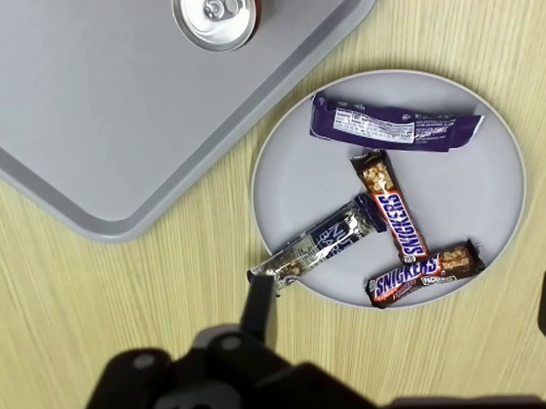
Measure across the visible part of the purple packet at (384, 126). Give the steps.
True span: about 14.4 cm
Edge pixels: (312, 116), (471, 138)
Span in pixels = sqrt((471 - 312)^2 + (138 - 116)^2) = 161 px
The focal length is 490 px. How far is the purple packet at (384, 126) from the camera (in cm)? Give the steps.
Distance = focal length * true span / span in pixels = 490 * 14.4 / 161 = 43.8 cm
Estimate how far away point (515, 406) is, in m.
0.09
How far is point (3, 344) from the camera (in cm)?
65.4
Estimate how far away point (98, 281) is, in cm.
58.1
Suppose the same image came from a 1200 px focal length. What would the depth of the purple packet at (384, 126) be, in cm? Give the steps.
Distance = focal length * true span / span in pixels = 1200 * 14.4 / 161 = 107.3 cm
